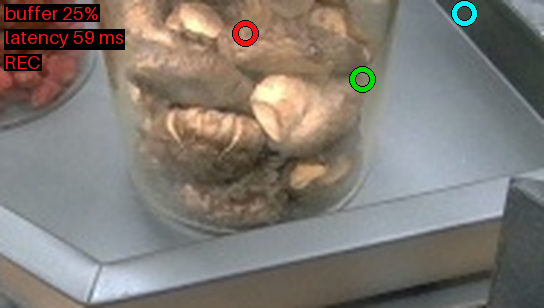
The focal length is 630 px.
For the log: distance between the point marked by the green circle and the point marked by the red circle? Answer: Estimated: 0.03 m.
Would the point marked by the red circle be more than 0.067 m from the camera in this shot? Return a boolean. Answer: True
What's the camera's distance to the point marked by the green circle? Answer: Looks like 0.13 m.
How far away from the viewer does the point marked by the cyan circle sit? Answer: That's 0.21 m.
